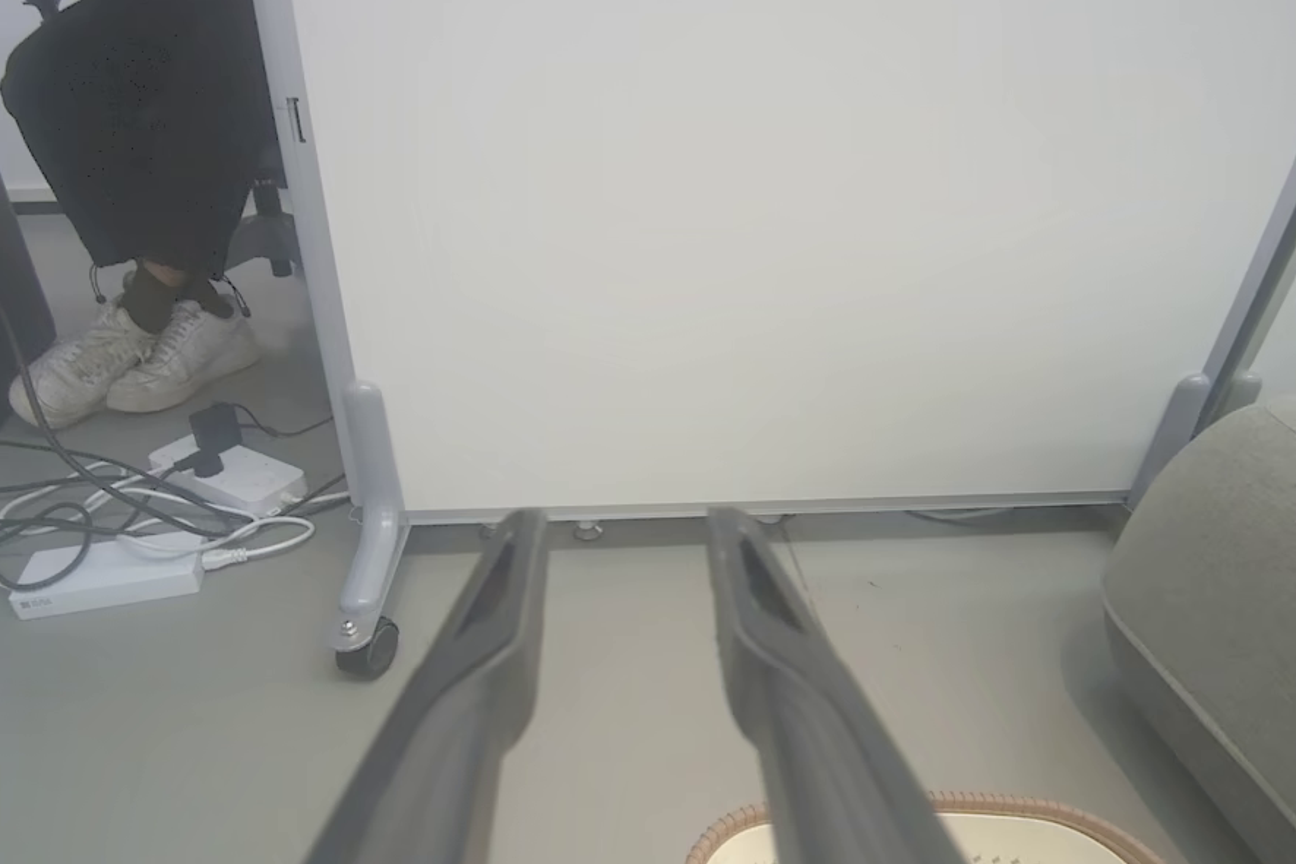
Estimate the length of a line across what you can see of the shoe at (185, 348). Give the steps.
Real size ≈ 25.3 cm
Edge pixels: (109, 389), (245, 317)
Apparent size = √((245 − 109)² + (389 − 317)²) = 154 px
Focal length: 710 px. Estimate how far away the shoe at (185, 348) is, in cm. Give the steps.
Depth = focal length × real size / apparent size = 710 × 25.3 / 154 = 116.6 cm
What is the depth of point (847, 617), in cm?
81.3
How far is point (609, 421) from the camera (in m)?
0.78
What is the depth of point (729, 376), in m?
0.77
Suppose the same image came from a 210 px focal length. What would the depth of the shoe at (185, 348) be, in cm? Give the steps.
Depth = focal length × real size / apparent size = 210 × 25.3 / 154 = 34.5 cm
